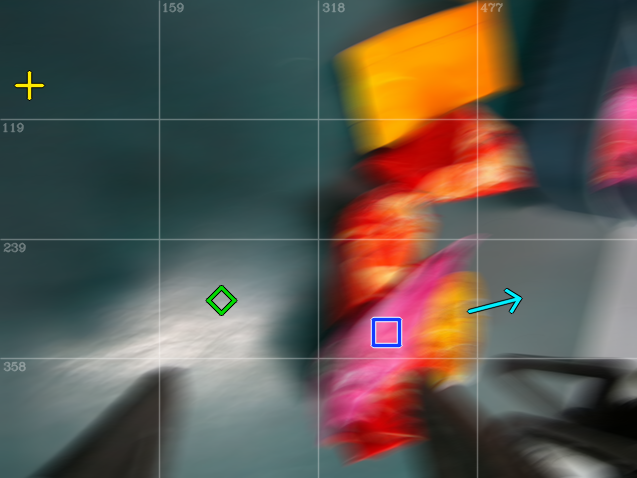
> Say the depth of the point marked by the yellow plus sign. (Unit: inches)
3.5 inches
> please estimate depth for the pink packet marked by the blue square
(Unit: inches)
6.4 inches
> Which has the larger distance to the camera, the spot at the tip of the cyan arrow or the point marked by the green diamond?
the spot at the tip of the cyan arrow
